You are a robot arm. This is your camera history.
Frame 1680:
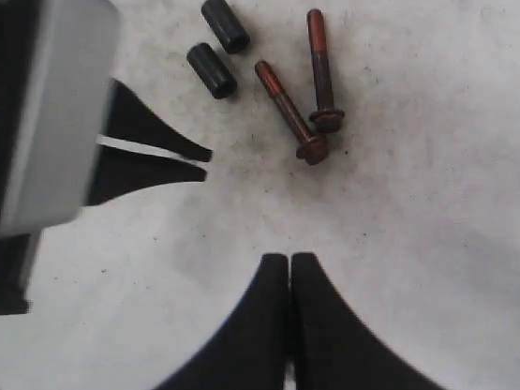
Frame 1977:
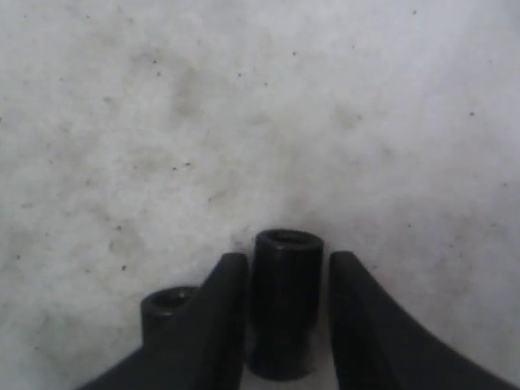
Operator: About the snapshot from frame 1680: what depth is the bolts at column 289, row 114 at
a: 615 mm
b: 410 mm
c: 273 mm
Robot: c
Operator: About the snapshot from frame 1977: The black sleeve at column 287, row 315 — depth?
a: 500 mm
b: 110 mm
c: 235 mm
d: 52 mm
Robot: b
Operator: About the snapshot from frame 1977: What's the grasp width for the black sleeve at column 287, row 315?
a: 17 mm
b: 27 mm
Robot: a
